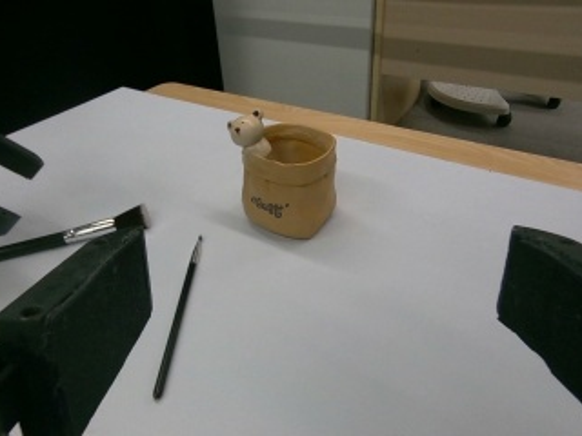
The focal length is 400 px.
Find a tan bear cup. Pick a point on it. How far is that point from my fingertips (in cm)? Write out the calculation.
Where the fingertips would meet: at (319, 240), depth ≈ 11.2 cm
Tan bear cup: at (288, 180), depth ≈ 30.6 cm
Forward = object depth - fingertip depth = 30.6 - 11.2 = 19.4 cm
Right of the fingertips ≈ -0.9 cm
Down from the fingertips ≈ -3.5 cm
Distance = sqrt(forward^2 + right^2 + down^2) = sqrt(19.4^2 + (-0.9)^2 + (-3.5)^2) = 19.7 cm
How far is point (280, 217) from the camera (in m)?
0.33
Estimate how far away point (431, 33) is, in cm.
135.9
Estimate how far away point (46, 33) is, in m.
1.26
